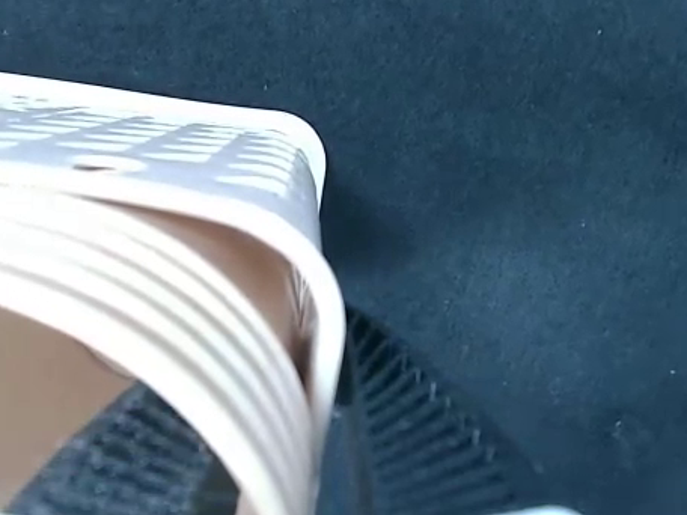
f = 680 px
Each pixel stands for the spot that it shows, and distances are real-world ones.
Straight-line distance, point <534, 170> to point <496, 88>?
~35 millimeters
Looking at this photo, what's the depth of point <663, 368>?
~290 millimeters
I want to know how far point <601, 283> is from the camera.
~279 millimeters
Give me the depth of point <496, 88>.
~255 millimeters
